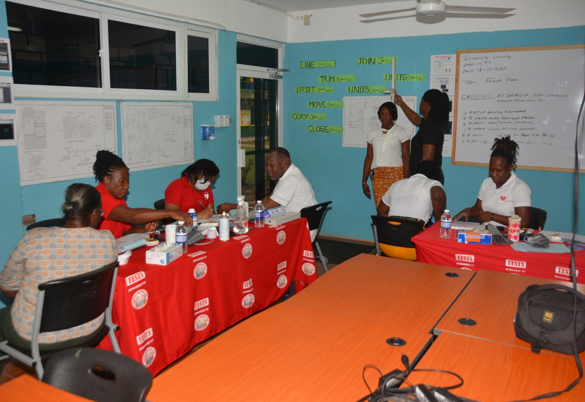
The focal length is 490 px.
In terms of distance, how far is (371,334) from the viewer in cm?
216

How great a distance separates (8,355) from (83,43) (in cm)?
271

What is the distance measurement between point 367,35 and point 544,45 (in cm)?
203

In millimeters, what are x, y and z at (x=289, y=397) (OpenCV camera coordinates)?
(-9, 677, 1691)

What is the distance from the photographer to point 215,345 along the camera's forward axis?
2039 mm

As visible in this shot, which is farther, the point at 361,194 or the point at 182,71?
the point at 361,194

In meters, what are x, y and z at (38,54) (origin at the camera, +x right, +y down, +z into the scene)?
(-1.99, -1.15, 3.86)

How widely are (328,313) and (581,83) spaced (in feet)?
13.9

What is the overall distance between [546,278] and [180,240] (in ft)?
7.32

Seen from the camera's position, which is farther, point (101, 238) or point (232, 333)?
point (101, 238)

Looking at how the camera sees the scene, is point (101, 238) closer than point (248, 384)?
No

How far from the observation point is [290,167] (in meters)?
4.46

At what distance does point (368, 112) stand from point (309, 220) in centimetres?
245

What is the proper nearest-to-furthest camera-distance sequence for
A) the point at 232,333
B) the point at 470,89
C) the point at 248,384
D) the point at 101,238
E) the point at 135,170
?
the point at 248,384
the point at 232,333
the point at 101,238
the point at 135,170
the point at 470,89

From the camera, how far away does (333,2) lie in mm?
6012

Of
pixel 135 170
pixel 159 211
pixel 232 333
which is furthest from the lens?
pixel 135 170

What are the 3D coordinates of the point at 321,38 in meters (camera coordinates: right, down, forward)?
(0.38, -2.15, 6.53)

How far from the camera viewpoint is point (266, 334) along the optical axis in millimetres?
2150

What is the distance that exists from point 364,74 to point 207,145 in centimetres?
224

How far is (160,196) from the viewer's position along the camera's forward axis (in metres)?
4.98

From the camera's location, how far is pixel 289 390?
174 centimetres

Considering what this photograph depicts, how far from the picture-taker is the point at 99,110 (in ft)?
14.0

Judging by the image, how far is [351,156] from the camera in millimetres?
6516
